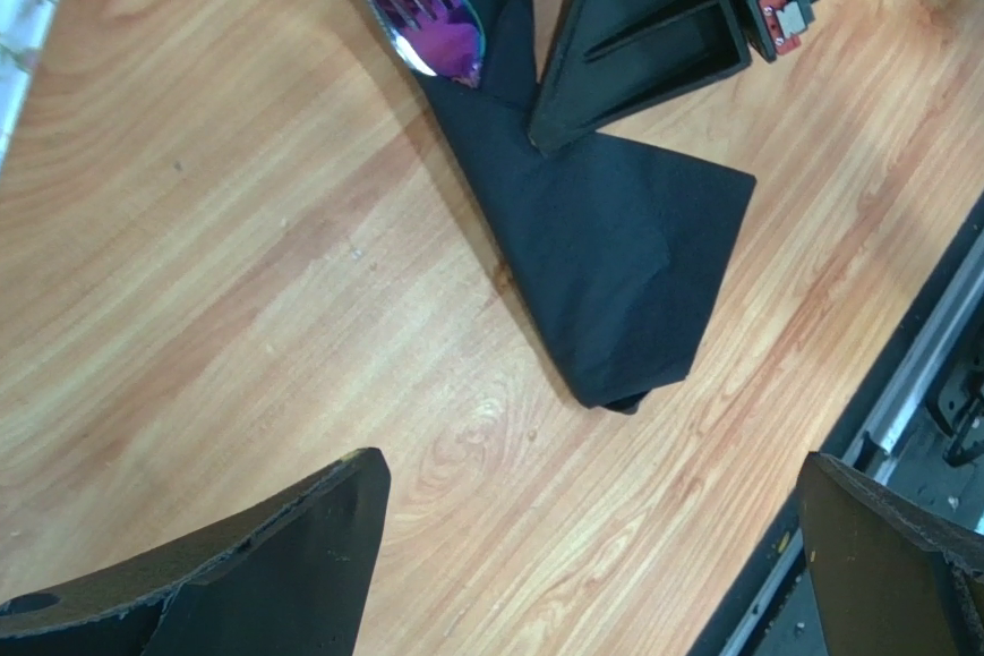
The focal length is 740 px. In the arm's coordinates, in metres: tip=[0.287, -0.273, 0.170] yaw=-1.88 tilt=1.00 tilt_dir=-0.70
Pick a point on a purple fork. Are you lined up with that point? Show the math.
Purple fork: at (427, 18)
Spot straight below the gripper: (382, 431)
Gap right in the image ≈ 0.009 m
Gap up in the image ≈ 0.158 m
Image right, in the arm's axes = (cos(yaw), sin(yaw)) = (cos(-1.88), sin(-1.88)) = (-0.304, -0.953)
Image up, in the arm's axes = (-sin(yaw), cos(yaw)) = (0.953, -0.304)
Move = gap right · image right + gap up · image up = 0.009 · (-0.304, -0.953) + 0.158 · (0.953, -0.304) = (0.148, -0.057) m
Goal = tip + move = (0.287, -0.273) + (0.148, -0.057) = (0.435, -0.330) m
Length of the move = √(0.148² + (-0.057)²) = 0.159 m
Lined up (within 0.02 m)? 0.159 ≥ 0.02, so no
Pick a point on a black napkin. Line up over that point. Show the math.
Black napkin: at (613, 214)
Spot straight below the gripper: (382, 431)
Gap right in the image ≈ 0.101 m
Gap up in the image ≈ 0.097 m
Image right, in the arm's axes = (cos(yaw), sin(yaw)) = (cos(-1.88), sin(-1.88)) = (-0.304, -0.953)
Image up, in the arm's axes = (-sin(yaw), cos(yaw)) = (0.953, -0.304)
Move = gap right · image right + gap up · image up = 0.101 · (-0.304, -0.953) + 0.097 · (0.953, -0.304) = (0.062, -0.126) m
Goal = tip + move = (0.287, -0.273) + (0.062, -0.126) = (0.349, -0.399) m
Length of the move = √(0.062² + (-0.126)²) = 0.140 m
Lined up already (within 0.02 m)? 0.140 ≥ 0.02, so no
